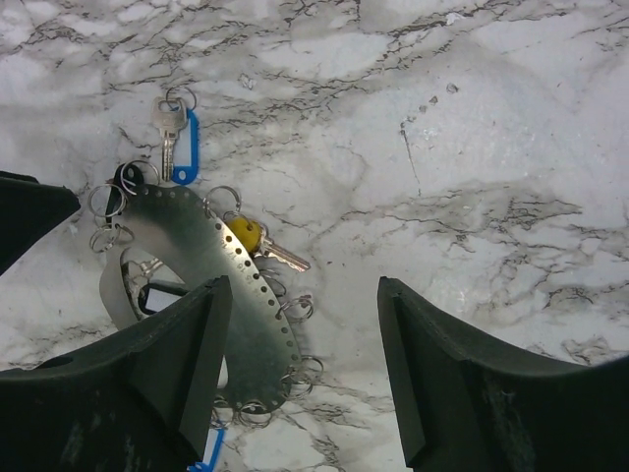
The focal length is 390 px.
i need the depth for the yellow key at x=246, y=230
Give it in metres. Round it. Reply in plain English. The camera is separated from the yellow key at x=246, y=230 by 0.25 metres.
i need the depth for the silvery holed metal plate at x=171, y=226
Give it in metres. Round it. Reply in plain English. The camera is separated from the silvery holed metal plate at x=171, y=226 by 0.25 metres.
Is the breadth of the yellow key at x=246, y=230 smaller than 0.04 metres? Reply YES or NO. YES
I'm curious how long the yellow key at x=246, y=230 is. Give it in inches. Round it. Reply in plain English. The estimate for the length of the yellow key at x=246, y=230 is 1 inch.
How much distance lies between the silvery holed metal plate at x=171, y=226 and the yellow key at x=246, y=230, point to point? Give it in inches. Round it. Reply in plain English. The estimated distance from the yellow key at x=246, y=230 to the silvery holed metal plate at x=171, y=226 is 2 inches.
